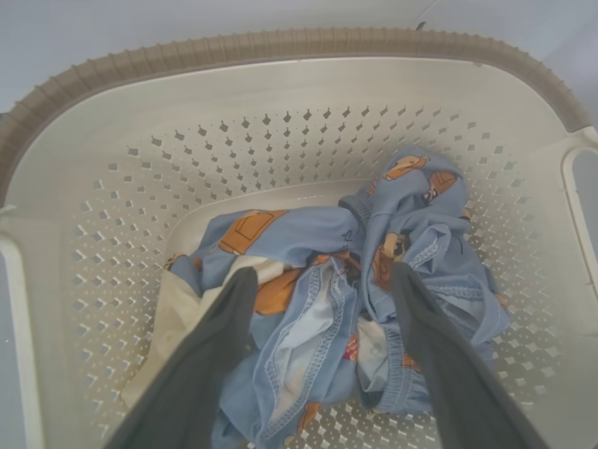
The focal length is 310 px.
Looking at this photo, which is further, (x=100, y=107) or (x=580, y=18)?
(x=580, y=18)

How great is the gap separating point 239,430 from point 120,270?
0.12m

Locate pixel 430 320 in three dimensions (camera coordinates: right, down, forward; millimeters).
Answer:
(33, 24, 74)

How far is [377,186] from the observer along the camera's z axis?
0.683 feet

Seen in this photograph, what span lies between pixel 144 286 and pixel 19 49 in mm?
156

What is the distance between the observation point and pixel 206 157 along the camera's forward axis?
0.21 m

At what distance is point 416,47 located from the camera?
0.15 m

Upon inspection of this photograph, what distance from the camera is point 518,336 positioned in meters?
0.19

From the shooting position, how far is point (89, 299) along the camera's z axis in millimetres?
166

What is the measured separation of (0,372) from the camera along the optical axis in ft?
0.81

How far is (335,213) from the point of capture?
0.19 meters

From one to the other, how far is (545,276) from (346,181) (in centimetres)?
15.9

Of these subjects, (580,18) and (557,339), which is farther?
(580,18)

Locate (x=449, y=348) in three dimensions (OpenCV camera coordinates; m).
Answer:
(0.034, 0.028, 0.066)

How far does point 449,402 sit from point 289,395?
15.1cm

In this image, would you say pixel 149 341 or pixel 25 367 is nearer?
pixel 25 367

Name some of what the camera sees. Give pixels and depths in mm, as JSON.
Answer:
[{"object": "basket", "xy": [245, 50], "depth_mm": 146}, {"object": "clothes", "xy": [302, 237], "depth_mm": 174}]

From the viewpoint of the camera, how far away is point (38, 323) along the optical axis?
0.14 meters
